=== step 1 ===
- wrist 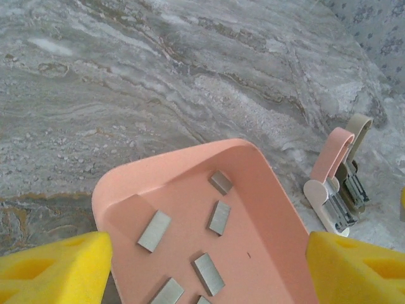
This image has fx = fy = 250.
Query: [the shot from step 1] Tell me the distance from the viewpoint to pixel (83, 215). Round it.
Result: around 16 cm
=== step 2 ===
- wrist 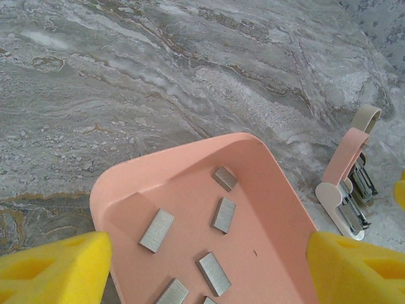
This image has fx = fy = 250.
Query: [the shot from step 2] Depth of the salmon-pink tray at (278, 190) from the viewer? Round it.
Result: around 19 cm
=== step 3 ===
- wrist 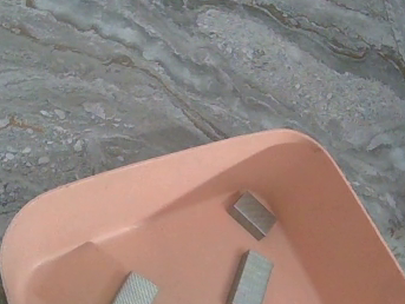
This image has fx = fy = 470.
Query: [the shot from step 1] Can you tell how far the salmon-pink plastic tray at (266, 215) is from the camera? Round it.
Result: around 20 cm
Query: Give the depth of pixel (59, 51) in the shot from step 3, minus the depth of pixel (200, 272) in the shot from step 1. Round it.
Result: 5 cm
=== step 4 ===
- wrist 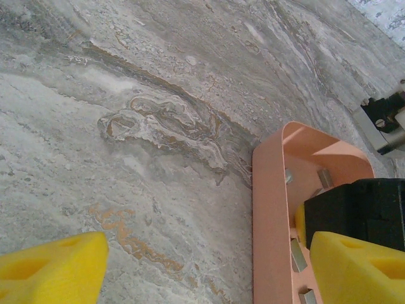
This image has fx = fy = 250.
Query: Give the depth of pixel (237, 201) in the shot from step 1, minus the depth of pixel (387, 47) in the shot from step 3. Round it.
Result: -12 cm
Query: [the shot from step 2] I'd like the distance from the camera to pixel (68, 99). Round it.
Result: around 19 cm
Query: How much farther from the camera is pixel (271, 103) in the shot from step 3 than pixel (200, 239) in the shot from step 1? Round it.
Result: 7 cm
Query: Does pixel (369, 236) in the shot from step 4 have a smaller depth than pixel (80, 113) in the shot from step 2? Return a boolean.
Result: true
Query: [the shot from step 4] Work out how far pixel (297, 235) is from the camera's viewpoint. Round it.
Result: around 22 cm
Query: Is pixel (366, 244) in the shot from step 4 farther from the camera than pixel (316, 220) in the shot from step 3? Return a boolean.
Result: false
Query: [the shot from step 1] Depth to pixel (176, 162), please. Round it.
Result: around 18 cm
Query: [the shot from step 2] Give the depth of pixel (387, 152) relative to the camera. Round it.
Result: around 36 cm
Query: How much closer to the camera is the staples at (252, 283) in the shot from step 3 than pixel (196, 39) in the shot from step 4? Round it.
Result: 5 cm
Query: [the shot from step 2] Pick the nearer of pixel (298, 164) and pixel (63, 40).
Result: pixel (63, 40)
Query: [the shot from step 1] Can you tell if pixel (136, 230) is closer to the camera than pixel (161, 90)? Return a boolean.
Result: true
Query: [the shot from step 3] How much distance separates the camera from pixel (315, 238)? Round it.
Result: around 20 cm
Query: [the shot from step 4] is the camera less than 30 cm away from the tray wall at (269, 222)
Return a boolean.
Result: true
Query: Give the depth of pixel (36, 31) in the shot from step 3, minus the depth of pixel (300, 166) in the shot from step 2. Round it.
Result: -5 cm
